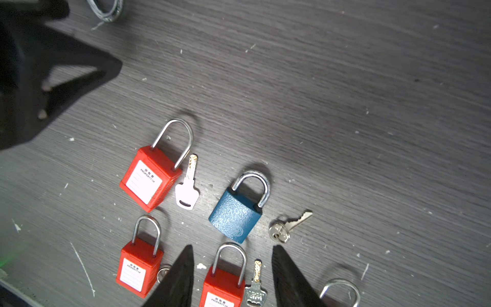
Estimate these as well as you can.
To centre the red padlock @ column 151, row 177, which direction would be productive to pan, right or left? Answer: Left.
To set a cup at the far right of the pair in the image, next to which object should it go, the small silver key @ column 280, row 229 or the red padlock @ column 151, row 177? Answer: The small silver key.
